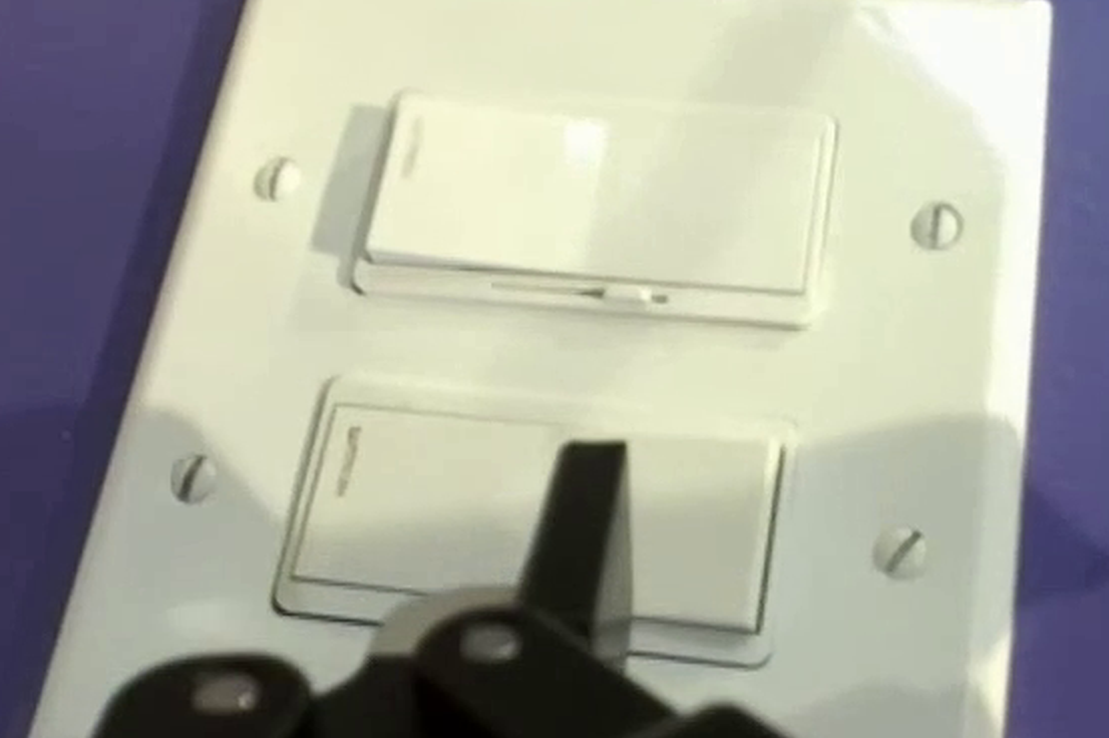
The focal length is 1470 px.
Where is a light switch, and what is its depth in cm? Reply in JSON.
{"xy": [450, 506], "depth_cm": 19.5}
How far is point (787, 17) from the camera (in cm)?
22.0
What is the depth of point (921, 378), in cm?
19.5
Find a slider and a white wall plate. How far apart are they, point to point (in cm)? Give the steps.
Slider: at (636, 295), depth: about 20.2 cm
White wall plate: at (590, 359), depth: about 20.1 cm
Difference across the image: about 1.1 cm
Depth difference = 20.2 - 20.1 = 0.1 cm
Straight-line distance = sqrt(difference across the image^2 + depth difference^2) = sqrt(1.1^2 + 0.1^2) = 1.1 cm
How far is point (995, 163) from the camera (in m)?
0.206
